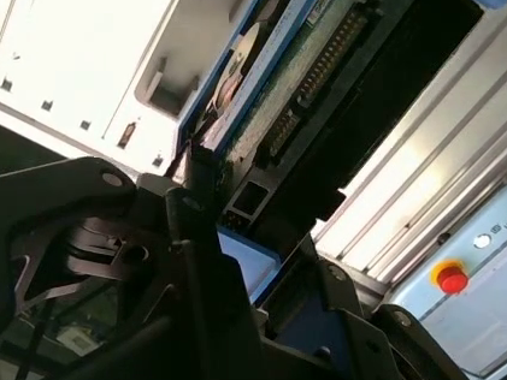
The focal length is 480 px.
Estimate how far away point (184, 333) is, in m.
0.08
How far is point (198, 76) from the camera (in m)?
0.43
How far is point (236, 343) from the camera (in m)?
0.08
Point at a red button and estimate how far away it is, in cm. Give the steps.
Position in the image: (452, 279)
Edge pixels: (437, 280), (467, 280)
Size in pixels = 467 − 437 = 30 px
Actual size ≈ 3.0 cm
Distance = focal length × actual size ÷ size in pixels = 480 × 3.0 ÷ 30 = 48.0 cm
